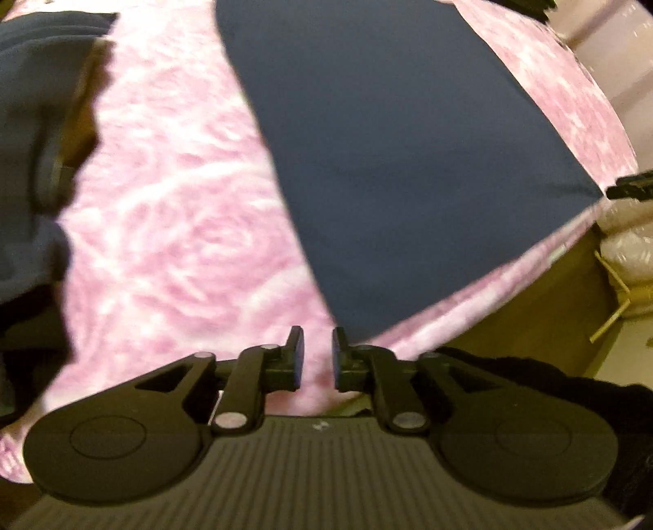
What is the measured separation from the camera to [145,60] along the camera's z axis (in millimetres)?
218

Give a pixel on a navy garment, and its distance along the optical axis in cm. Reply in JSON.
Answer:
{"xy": [392, 163], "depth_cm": 25.5}

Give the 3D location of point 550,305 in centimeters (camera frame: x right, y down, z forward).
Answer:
(93.3, 15.2, 100.7)

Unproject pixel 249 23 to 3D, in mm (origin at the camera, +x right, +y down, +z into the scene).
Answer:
(-86, -279, 252)

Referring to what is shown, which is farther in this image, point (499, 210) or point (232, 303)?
point (499, 210)

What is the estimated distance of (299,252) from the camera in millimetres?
225

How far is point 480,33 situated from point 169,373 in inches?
24.07

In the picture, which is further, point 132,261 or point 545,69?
point 545,69

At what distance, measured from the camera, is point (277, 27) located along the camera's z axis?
0.848 ft

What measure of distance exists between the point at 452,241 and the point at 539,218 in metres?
0.149

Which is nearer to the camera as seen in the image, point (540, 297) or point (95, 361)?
point (95, 361)

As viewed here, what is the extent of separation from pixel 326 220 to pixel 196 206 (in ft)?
0.333

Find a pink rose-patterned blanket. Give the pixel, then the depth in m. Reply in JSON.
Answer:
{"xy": [172, 212], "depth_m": 0.206}

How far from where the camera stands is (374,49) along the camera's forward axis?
28.1 cm

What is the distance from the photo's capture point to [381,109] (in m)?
0.264

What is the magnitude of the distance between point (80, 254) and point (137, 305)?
0.068 metres

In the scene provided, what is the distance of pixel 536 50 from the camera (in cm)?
40.2

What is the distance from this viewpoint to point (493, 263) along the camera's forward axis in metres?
0.265

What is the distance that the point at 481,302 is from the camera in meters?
0.254

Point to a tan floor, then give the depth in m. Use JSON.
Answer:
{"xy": [551, 318], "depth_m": 0.998}
